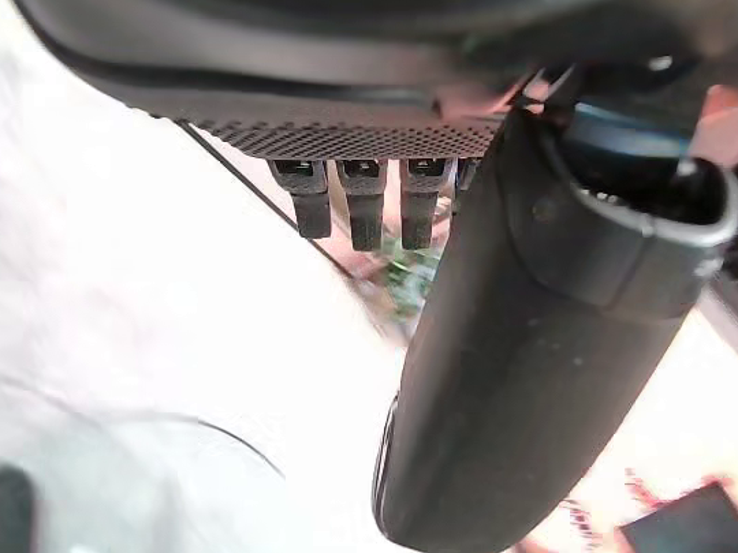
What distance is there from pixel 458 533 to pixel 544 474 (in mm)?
27

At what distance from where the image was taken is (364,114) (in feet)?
0.200

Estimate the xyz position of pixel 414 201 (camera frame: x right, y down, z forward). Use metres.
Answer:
(0.017, -0.028, 0.151)

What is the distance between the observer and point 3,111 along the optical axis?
91.5 cm

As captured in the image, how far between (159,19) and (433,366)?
6.0 cm

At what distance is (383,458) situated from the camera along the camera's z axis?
92 millimetres

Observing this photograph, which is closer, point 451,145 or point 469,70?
point 469,70

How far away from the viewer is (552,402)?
6.0cm

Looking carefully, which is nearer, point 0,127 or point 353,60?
point 353,60

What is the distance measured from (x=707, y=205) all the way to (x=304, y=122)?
5.7 cm

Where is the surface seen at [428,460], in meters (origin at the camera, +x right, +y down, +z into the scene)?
(0.011, 0.034, 0.077)

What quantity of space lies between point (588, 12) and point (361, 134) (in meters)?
0.049

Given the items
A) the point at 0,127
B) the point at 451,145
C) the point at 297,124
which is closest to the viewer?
the point at 297,124

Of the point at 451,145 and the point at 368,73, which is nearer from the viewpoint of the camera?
the point at 368,73

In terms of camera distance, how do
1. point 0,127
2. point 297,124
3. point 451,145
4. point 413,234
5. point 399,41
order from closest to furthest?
point 399,41 → point 297,124 → point 451,145 → point 413,234 → point 0,127

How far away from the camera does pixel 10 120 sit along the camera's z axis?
0.918 meters

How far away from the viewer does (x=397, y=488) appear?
8.6 cm

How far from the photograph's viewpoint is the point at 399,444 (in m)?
0.083

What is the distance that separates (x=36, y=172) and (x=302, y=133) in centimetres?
106.1

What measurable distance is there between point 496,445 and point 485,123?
0.189 feet

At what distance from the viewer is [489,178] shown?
5.7cm

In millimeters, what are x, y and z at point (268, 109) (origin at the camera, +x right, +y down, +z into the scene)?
(-14, -24, 60)

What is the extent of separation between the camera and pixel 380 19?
4.3 cm
